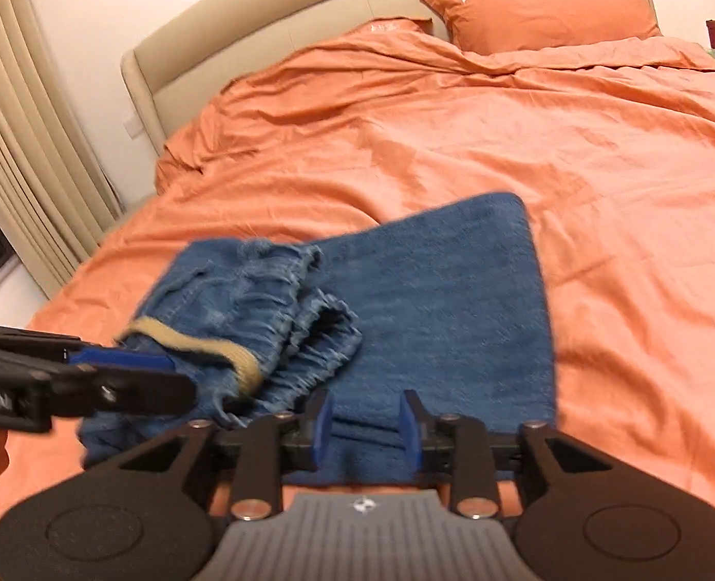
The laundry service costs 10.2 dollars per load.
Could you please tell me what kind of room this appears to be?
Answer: A bedroom.
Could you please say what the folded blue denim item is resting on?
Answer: The folded blue denim item is on the orange bedding.
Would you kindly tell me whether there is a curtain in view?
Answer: Yes, there is a beige curtain on the left side.
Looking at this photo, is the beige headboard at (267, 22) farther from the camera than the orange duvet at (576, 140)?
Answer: Yes.
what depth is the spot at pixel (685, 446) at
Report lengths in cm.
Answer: 11.6
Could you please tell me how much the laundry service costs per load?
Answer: 10.2 dollars
